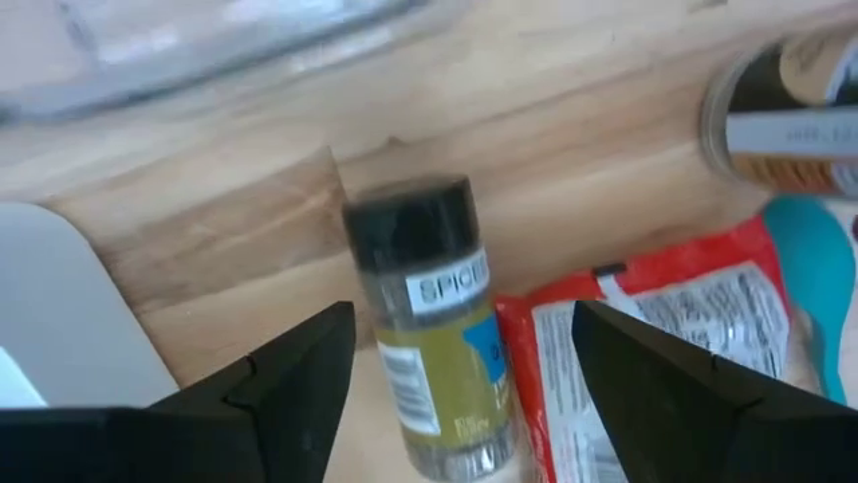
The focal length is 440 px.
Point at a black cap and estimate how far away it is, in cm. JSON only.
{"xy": [408, 230], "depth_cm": 13.2}
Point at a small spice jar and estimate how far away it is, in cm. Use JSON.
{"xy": [432, 334], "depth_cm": 13.8}
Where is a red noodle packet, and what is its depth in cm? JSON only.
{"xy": [711, 309], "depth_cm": 16.1}
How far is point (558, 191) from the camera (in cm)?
17.7
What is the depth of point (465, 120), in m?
0.167
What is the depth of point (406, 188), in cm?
17.1
